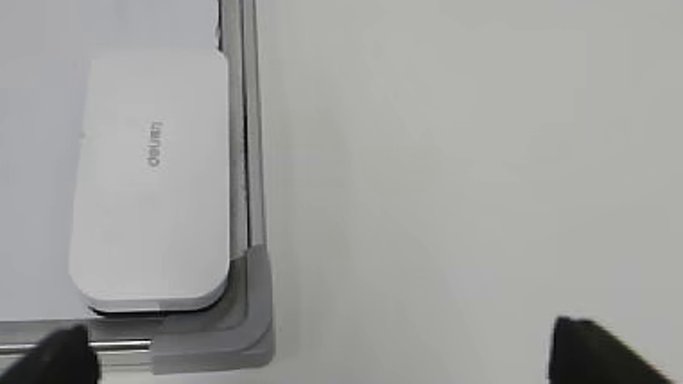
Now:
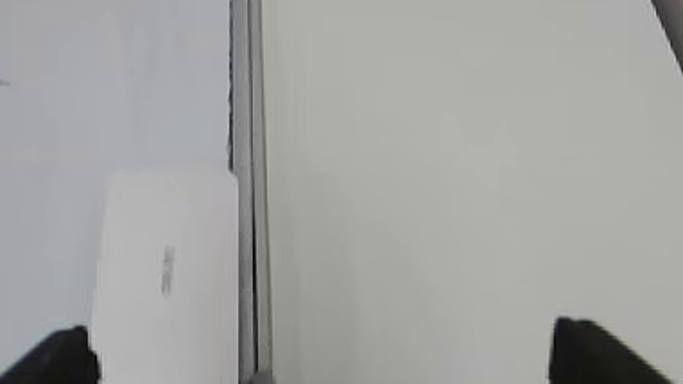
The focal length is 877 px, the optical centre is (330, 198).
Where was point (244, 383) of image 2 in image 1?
[237, 257]
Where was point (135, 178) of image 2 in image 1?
[118, 54]
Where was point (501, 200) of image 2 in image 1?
[501, 83]
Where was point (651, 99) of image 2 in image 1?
out of view
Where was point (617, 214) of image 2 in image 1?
[621, 96]
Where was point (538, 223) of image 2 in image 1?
[540, 105]
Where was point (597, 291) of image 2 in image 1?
[601, 171]
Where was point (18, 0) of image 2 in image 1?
out of view
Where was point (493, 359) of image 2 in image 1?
[494, 238]
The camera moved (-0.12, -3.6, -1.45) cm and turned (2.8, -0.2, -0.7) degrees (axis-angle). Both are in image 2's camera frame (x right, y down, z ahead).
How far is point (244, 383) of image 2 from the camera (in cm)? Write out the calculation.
In image 1: (237, 257)
Lens distortion: small
With the camera's turn undone = (237, 257) rotated by (-2.8, 0.2, 0.7) degrees = (239, 299)
Parallax in y = 299 - 383 = -84 px
Pixels from centre = 299 - 198 = 101 px
Depth = (focal length * move down - pixels from centre * move ahead) / parallax = (877 * (-3.6) - 101 * (-1.45)) / (-84) = (-3157.2 - (-146.45)) / (-84) = -3010.75 / (-84) = 35.8 cm
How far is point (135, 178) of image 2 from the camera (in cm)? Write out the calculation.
In image 1: (118, 54)
Lens distortion: small
With the camera's turn undone = (118, 54) rotated by (-2.8, 0.2, 0.7) degrees = (124, 95)
Parallax in y = 95 - 178 = -83 px
Pixels from centre = 95 - 198 = -103 px
Depth = (focal length * move down - pixels from centre * move ahead) / parallax = (877 * (-3.6) - (-103) * (-1.45)) / (-83) = (-3157.2 - 149.35) / (-83) = -3306.55 / (-83) = 39.8 cm
